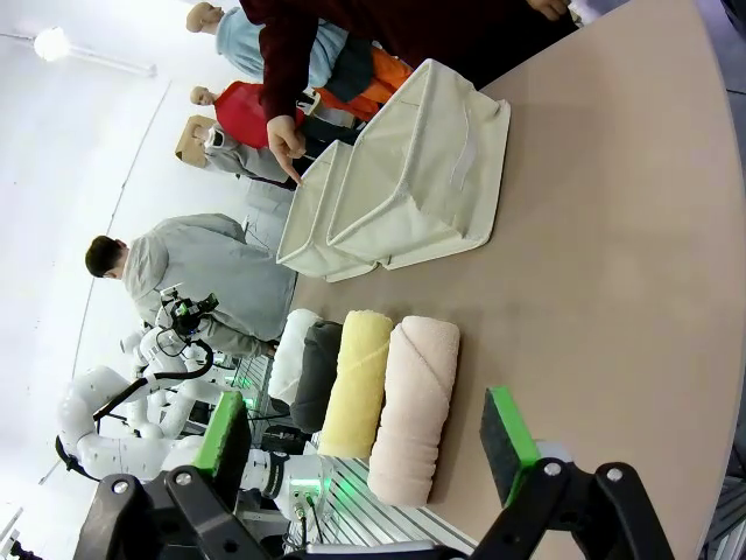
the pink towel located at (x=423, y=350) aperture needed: 70 millimetres
